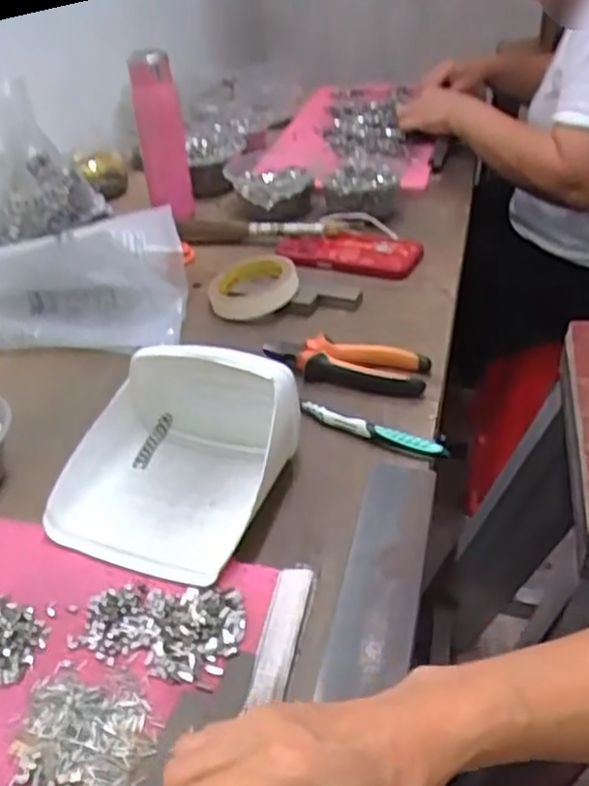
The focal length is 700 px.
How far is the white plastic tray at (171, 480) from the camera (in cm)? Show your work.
Edge pixels: (246, 352), (116, 566)
Actual size across the view ≈ 18.8 cm
Apparent size = sqrt((246 - 116)^2 + (566 - 352)^2) = 250 px
Distance from the camera = focal length * actual size / apparent size = 700 * 18.8 / 250 = 52.6 cm
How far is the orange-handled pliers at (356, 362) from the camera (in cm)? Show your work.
Edge pixels: (262, 347), (428, 374)
Actual size across the view ≈ 15.4 cm
Apparent size = sqrt((428 - 262)^2 + (374 - 347)^2) = 168 px
Distance from the camera = focal length * actual size / apparent size = 700 * 15.4 / 168 = 64.2 cm
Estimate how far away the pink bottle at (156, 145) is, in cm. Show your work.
Edge pixels: (148, 49), (176, 219)
Actual size across the view ≈ 24.3 cm
Apparent size = sqrt((176 - 148)^2 + (219 - 49)^2) = 172 px
Distance from the camera = focal length * actual size / apparent size = 700 * 24.3 / 172 = 98.9 cm
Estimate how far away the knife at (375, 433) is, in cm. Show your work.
Edge pixels: (301, 409), (449, 455)
Actual size across the view ≈ 12.7 cm
Apparent size = sqrt((449 - 301)^2 + (455 - 409)^2) = 155 px
Distance from the camera = focal length * actual size / apparent size = 700 * 12.7 / 155 = 57.4 cm
